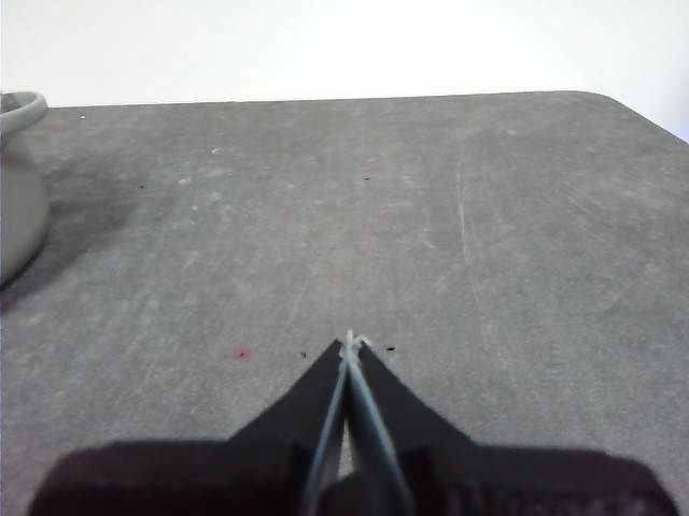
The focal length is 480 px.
Question: Tell me the distance from the camera to the spot at pixel (111, 208). Answer in mm. Format: JSON
Answer: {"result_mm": 452}

Question: Looking at this photo, what's the depth of the spot at pixel (4, 339) (mm)? Format: JSON
Answer: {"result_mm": 306}

Question: Give me the direct distance from the spot at pixel (4, 339) to the spot at pixel (136, 249). Answer in mm. Format: JSON
Answer: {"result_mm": 112}

Question: Camera-to-spot at pixel (267, 429) range (mm)? Format: JSON
Answer: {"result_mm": 82}

